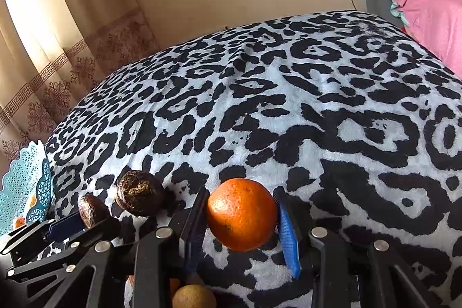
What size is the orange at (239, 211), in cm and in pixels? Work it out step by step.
Real size ≈ 3.6 cm
Edges: (216, 188), (268, 240)
Size in the image = √((268 − 216)² + (240 − 188)²) = 74 px
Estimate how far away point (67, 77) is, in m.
0.679
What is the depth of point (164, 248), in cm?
6.8
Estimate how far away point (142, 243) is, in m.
0.067
